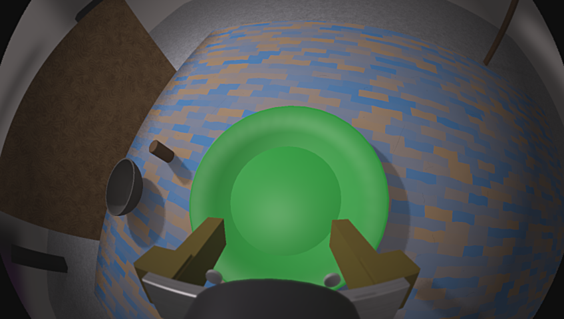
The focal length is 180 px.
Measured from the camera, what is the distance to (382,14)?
1.403m

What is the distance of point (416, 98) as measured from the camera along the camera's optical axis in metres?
0.232

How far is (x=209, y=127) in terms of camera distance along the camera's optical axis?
0.284 metres

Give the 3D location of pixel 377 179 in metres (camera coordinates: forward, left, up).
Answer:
(0.180, -0.103, -0.022)

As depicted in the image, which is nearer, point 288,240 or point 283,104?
point 288,240

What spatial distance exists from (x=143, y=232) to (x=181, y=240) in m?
0.092

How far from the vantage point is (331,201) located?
199mm

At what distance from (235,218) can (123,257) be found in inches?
10.40

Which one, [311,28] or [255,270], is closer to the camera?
[255,270]

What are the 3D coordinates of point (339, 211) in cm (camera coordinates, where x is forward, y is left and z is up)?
(19.3, -6.4, -5.8)

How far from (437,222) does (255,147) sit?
0.842ft

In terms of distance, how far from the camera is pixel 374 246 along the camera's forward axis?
0.152m

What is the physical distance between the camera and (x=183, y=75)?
37.7 cm

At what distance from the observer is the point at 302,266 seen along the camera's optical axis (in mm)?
172

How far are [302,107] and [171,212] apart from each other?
0.244 m

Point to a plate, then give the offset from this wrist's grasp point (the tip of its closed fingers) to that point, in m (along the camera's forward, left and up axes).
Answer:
(288,193), offset (0.093, -0.011, 0.012)

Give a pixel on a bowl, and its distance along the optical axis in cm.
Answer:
[124, 188], 26.7 cm

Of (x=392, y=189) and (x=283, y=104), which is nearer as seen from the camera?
(x=392, y=189)

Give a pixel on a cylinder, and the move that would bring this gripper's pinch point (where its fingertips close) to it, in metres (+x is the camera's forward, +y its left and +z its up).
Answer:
(161, 151), offset (0.127, 0.186, 0.063)

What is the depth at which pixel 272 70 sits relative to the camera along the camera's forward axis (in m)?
0.310
